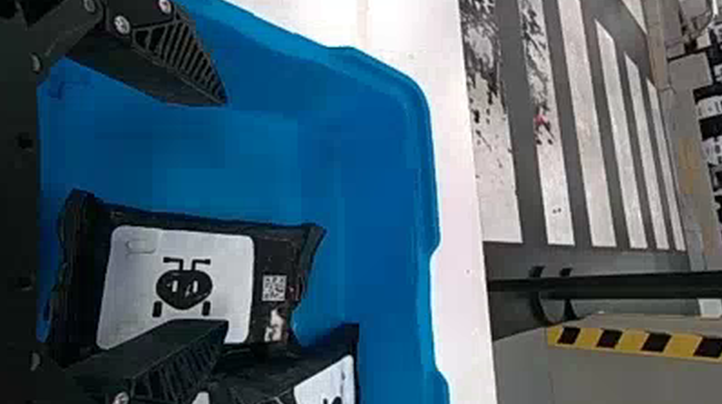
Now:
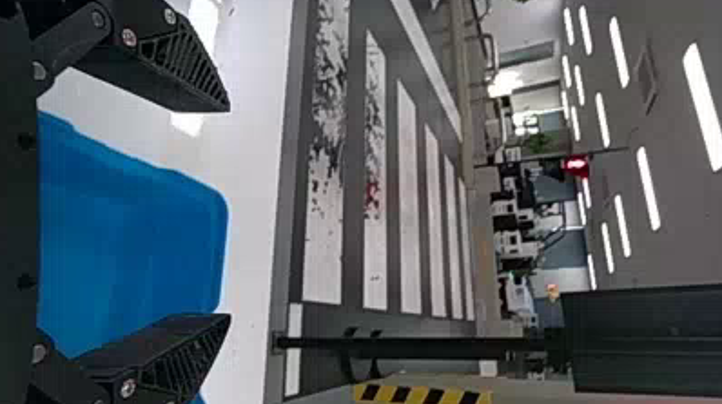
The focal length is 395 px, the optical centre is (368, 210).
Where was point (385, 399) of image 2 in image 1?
[589, 343]
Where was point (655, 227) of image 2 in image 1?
out of view
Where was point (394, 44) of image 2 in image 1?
out of view
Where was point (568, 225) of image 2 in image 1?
out of view
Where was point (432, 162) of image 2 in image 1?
[610, 65]
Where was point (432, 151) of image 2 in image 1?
[608, 52]
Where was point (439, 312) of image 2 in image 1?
[639, 243]
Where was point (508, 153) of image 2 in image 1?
[719, 30]
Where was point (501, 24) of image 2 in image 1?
out of view
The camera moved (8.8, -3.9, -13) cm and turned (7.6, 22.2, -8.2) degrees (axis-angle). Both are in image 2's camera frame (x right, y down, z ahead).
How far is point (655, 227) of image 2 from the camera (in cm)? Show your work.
In image 1: out of view, so can't triangulate
Depth ≈ 496.1 cm
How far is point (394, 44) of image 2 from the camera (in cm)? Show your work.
In image 1: out of view, so can't triangulate
Depth ≈ 398.1 cm
